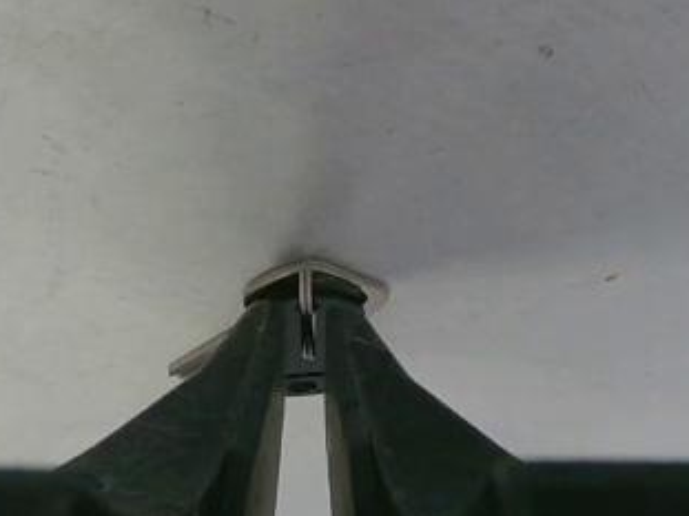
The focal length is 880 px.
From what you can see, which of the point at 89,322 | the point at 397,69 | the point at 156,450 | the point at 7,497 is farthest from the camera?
the point at 89,322

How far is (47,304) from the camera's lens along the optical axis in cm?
16.4

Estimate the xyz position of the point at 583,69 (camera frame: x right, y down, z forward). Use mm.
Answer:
(33, -26, 120)

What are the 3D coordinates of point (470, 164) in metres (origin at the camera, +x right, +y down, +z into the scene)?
(0.020, -0.015, 0.137)

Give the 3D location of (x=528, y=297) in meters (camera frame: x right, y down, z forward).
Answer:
(0.036, 0.008, 0.175)

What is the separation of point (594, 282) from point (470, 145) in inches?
2.13

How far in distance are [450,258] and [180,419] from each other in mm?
81

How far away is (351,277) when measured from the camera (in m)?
0.159

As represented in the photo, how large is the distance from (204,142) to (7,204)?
35mm

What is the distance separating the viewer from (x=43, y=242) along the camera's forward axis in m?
0.146

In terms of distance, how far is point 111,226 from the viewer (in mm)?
144

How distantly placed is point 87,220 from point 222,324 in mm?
43

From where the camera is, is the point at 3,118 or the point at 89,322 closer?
the point at 3,118

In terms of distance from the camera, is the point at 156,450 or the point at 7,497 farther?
the point at 156,450

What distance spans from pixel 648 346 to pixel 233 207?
0.109m

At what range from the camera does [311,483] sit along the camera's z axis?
0.853 feet

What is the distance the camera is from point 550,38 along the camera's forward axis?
4.51 inches

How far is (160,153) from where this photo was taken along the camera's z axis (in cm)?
12.9

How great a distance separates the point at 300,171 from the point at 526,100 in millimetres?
36

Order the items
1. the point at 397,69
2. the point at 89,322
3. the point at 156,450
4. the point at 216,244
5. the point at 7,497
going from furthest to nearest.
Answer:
the point at 89,322, the point at 216,244, the point at 397,69, the point at 156,450, the point at 7,497

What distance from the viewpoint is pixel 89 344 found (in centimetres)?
18.0

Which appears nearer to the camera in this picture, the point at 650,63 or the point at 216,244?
the point at 650,63

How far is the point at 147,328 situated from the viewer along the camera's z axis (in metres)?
0.175
